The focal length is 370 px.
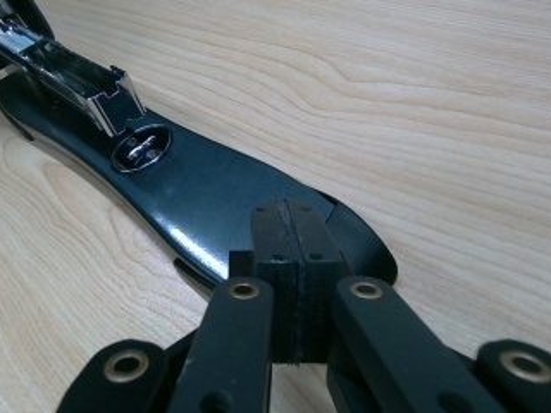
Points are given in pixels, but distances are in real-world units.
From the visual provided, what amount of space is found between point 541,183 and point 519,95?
1.86 inches

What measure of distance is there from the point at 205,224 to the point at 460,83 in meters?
0.130

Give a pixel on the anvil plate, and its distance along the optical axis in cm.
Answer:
(142,152), 15.1 cm

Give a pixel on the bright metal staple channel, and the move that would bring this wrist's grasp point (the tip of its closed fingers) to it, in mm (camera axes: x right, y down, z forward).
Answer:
[69, 76], offset (-85, -62, 34)

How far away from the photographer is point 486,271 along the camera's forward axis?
0.387 feet

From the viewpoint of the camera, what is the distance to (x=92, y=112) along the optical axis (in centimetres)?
13.6

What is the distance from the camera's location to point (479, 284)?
11.5 centimetres

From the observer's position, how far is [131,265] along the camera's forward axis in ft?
0.447

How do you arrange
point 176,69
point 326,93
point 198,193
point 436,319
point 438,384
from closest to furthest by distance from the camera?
point 438,384, point 436,319, point 198,193, point 326,93, point 176,69

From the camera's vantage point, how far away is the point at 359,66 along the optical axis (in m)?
0.190

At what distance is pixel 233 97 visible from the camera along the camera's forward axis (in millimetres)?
190

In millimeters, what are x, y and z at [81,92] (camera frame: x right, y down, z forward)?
(-74, -43, 136)

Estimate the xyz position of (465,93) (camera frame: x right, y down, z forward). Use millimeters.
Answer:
(82, -49, 167)

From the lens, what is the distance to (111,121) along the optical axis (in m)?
0.139

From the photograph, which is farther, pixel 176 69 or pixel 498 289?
pixel 176 69

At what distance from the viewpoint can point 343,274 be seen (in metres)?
0.073

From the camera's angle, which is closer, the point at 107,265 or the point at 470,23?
the point at 107,265

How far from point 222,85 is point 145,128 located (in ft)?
0.192

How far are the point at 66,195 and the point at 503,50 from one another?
0.698 feet
